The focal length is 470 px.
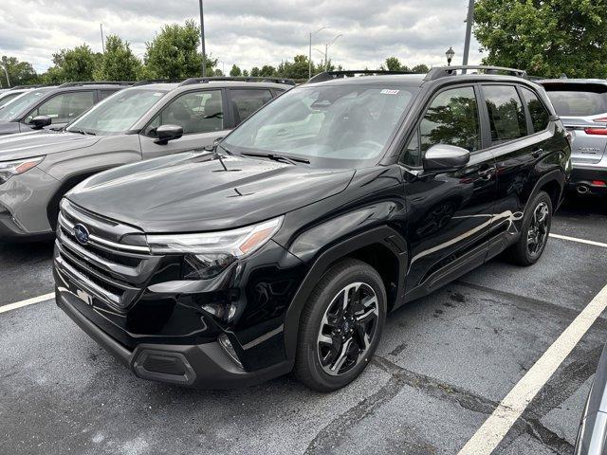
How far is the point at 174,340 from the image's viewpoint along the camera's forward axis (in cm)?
214

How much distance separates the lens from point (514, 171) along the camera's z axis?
12.7ft

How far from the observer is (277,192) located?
2.39m

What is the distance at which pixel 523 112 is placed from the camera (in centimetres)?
425

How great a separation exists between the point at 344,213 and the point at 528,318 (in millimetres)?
2081

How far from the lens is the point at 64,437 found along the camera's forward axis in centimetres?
235

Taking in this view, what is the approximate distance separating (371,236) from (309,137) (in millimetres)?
990

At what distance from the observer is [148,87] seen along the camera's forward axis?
5.92m

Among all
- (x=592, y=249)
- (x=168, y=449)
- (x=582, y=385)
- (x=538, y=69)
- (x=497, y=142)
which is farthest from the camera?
(x=538, y=69)

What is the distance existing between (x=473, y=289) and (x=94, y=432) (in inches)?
125

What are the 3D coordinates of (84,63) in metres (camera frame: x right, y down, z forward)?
(-13.59, -10.17, 29.12)

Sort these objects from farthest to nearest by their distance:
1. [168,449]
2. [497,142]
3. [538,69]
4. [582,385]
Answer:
[538,69] > [497,142] > [582,385] > [168,449]

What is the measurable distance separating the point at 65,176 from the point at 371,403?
3.59 meters

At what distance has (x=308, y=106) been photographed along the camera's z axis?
3.58 meters

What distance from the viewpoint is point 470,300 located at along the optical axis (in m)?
3.95

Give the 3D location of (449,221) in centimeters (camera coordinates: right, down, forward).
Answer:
(99, -4, 317)

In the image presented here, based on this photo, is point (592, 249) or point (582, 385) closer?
point (582, 385)

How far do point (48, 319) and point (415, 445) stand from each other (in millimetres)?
2835

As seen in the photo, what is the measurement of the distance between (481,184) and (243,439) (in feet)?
7.84

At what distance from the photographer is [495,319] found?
3607 mm

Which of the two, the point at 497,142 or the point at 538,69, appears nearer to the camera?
the point at 497,142

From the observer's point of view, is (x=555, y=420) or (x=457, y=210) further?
(x=457, y=210)

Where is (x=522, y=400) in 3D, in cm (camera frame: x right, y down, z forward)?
(123, 98, 264)
